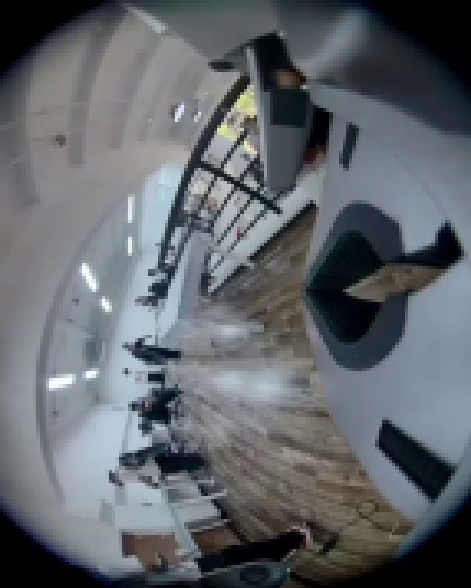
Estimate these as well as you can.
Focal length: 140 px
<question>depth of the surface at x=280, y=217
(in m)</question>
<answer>It's about 1.22 meters away.</answer>
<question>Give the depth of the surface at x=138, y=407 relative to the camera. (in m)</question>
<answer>It's 2.19 meters away.</answer>
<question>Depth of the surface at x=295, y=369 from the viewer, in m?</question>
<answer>The camera is 0.84 meters from the surface at x=295, y=369.</answer>
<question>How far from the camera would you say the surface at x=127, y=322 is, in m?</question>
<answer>5.21 meters from the camera.</answer>
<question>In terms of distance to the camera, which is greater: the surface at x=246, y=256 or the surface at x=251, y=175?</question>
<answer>My answer is the surface at x=251, y=175.</answer>
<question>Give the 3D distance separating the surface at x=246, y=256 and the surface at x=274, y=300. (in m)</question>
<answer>Roughly 0.68 meters.</answer>
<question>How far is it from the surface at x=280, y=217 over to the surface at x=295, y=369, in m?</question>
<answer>Straight line: 1.31 meters.</answer>
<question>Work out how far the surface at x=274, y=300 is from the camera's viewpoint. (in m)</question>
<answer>That's 1.18 meters.</answer>
